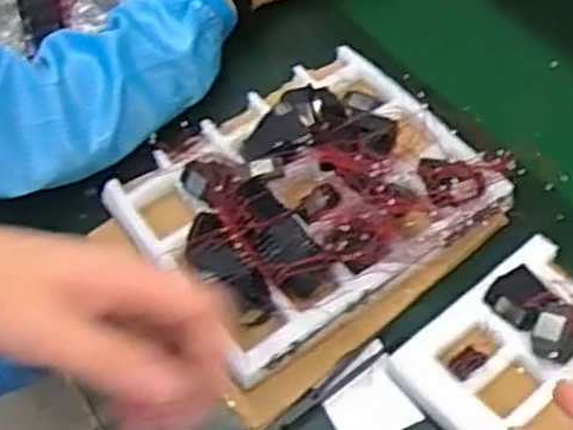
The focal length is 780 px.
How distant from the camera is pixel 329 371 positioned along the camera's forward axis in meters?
0.541

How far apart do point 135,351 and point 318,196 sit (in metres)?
0.292

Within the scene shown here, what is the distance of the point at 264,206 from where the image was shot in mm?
559

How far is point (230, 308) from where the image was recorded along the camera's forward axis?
1.762 feet

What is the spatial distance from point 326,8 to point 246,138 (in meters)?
0.199

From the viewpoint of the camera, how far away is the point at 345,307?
543 millimetres

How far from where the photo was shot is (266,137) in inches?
24.59

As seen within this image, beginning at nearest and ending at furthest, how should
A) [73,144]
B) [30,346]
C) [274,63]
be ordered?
[30,346]
[73,144]
[274,63]

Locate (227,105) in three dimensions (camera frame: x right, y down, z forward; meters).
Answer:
(-0.051, -0.095, 0.677)

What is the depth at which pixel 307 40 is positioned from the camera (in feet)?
2.378

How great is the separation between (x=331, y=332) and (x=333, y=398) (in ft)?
0.157

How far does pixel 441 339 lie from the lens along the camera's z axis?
53.3cm

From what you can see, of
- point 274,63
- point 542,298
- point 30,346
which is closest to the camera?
point 30,346

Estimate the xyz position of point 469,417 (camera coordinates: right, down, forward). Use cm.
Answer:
(11.8, 13.1, 50.7)

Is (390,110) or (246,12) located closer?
(390,110)

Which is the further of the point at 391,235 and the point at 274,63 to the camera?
the point at 274,63

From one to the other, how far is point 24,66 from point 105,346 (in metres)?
0.345

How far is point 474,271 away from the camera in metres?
0.566

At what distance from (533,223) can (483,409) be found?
0.147 metres

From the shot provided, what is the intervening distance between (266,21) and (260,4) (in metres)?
0.018

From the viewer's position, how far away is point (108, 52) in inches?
24.53

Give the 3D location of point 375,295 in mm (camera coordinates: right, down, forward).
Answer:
(63, 58, 558)

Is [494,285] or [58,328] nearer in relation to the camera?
[58,328]
